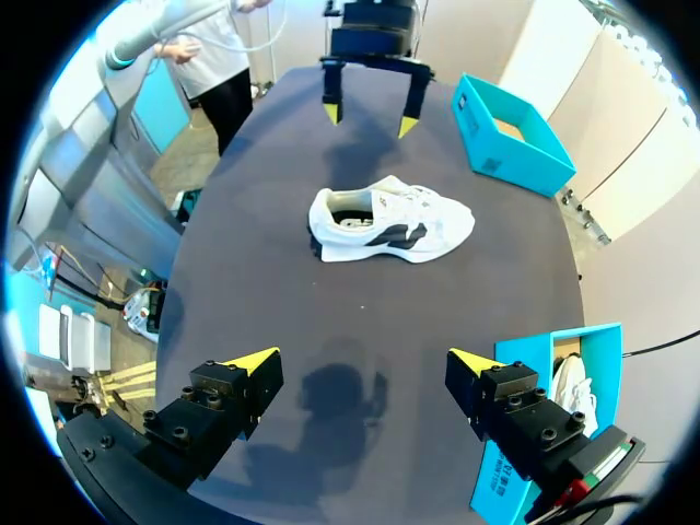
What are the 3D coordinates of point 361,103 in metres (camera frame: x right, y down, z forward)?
(-0.011, -0.503, 0.569)

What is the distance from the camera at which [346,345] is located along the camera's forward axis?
34.3 centimetres

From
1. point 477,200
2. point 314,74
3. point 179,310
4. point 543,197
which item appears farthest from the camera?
point 314,74

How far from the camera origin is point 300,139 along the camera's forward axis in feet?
1.611

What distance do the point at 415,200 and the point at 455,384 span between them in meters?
0.290

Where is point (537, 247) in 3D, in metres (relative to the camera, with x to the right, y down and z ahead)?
(0.414, -0.051, 0.440)

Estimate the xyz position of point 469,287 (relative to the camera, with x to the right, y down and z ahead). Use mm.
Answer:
(192, 33, 392)

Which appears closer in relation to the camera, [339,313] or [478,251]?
[339,313]

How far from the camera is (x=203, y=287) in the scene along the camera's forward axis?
0.351 meters

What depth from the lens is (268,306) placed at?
13.87 inches

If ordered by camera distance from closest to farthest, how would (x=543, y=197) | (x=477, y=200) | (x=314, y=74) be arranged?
(x=477, y=200) < (x=543, y=197) < (x=314, y=74)

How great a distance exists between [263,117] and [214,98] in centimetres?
55.2

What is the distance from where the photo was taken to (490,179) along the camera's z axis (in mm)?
497

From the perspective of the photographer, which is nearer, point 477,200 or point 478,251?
point 478,251

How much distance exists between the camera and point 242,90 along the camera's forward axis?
0.753m

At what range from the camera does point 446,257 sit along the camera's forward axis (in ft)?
1.339

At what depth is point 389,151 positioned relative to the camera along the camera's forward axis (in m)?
0.494

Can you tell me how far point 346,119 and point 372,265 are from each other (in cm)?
42.7

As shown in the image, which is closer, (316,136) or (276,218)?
(276,218)

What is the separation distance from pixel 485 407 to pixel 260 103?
2.843 ft

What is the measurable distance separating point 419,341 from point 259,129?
0.646m

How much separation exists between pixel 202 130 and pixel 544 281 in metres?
2.754

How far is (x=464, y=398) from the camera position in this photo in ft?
0.279
